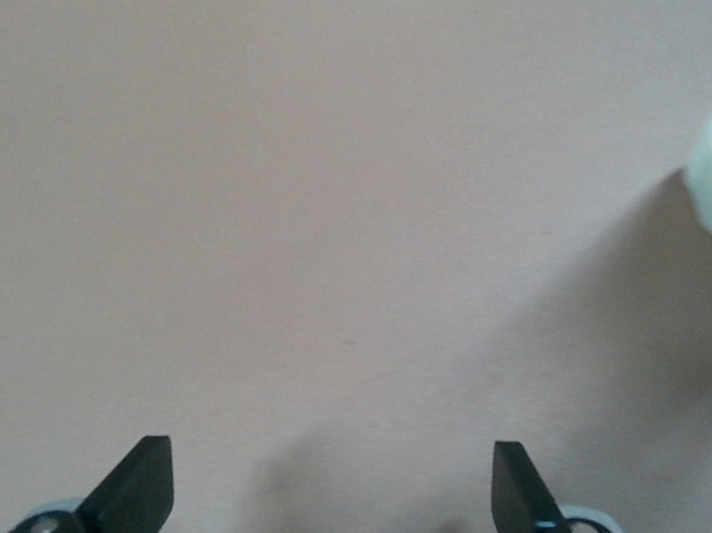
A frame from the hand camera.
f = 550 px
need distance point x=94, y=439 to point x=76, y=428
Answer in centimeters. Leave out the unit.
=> 0.9
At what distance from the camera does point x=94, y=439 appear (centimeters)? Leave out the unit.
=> 20.0
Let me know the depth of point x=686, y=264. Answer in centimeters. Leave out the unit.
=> 21.8
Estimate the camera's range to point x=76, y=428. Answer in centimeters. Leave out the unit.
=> 20.3
